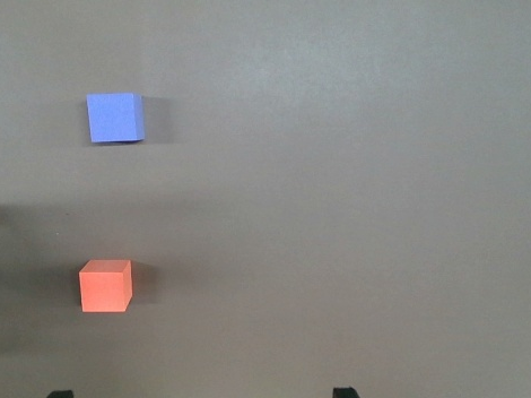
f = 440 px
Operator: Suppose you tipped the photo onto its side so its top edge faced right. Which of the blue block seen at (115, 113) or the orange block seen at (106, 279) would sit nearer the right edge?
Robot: the blue block
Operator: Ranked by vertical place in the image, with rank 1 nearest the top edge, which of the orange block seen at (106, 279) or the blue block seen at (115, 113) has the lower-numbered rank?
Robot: the blue block
